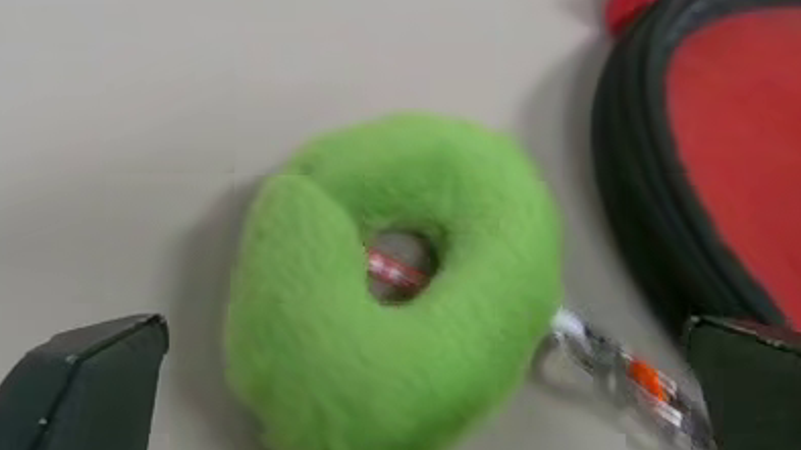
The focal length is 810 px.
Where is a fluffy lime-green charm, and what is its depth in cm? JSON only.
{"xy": [357, 383], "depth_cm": 12.2}
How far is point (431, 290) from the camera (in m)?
0.138
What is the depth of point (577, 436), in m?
0.145
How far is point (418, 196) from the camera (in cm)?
14.9
